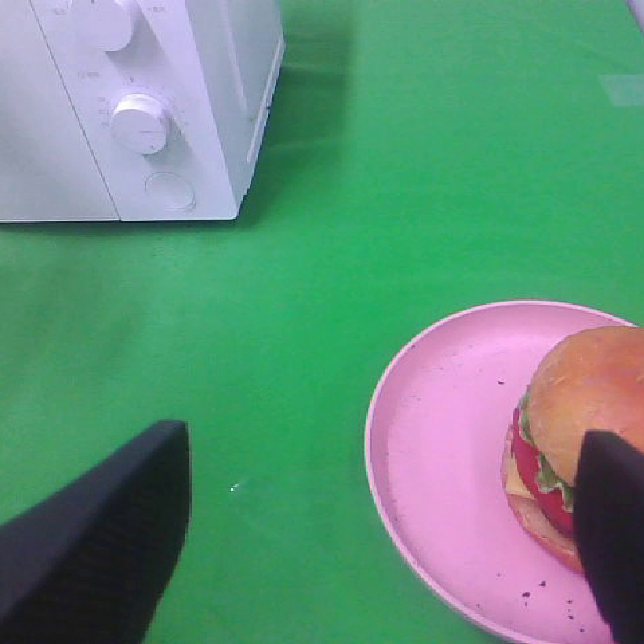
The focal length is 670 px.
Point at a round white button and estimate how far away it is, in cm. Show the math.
Location: (103, 20)
Edges: (75, 25), (134, 25)
Size in pixels = 134 − 75 = 59 px
Physical size ≈ 3.5 cm
Distance = focal length × physical size / size in pixels = 670 × 3.5 / 59 = 39.7 cm
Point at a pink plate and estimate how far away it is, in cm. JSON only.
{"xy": [459, 376], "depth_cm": 43.3}
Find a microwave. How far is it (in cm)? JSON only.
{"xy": [110, 110], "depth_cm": 44.8}
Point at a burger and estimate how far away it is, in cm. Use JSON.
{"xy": [635, 383], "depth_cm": 31.4}
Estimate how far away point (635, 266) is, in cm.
50.1
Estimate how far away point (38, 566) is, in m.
0.075
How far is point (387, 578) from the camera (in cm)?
35.3
